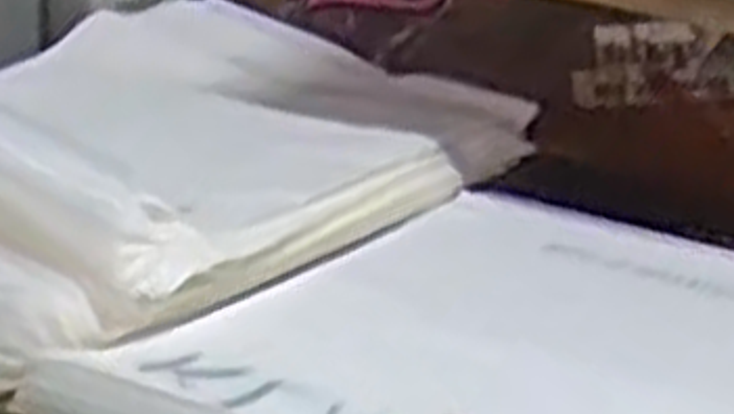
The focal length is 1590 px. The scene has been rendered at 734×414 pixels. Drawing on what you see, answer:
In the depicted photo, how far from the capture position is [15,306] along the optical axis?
0.758 meters

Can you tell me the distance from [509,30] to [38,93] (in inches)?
14.26

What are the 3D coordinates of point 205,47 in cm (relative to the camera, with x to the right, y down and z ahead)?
(-12.3, -12.2, 121.9)

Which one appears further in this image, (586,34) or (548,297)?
(586,34)

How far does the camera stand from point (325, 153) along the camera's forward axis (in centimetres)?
114.1

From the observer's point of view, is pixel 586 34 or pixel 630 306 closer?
pixel 630 306

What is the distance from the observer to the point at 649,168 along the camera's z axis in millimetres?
1220

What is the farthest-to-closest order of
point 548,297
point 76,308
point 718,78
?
1. point 718,78
2. point 548,297
3. point 76,308

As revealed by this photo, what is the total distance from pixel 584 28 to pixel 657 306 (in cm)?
27.7

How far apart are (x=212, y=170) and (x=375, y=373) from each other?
0.389 metres

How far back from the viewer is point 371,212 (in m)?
1.056

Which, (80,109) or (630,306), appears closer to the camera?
(630,306)

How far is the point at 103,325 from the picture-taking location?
2.629 feet

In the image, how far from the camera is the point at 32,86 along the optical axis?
1225mm

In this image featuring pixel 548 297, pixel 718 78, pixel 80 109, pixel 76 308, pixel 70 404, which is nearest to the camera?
pixel 70 404

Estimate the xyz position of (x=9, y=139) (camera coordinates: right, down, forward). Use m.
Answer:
(-0.184, -0.035, 0.816)

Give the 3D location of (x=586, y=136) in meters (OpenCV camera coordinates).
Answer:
(0.169, -0.054, 1.229)

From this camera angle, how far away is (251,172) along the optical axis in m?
1.181

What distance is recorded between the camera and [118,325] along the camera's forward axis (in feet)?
2.640

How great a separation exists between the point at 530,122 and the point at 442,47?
0.298 ft

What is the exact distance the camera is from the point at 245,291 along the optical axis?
85.3 centimetres

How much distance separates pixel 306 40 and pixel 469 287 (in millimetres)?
410

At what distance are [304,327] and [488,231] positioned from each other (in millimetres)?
156
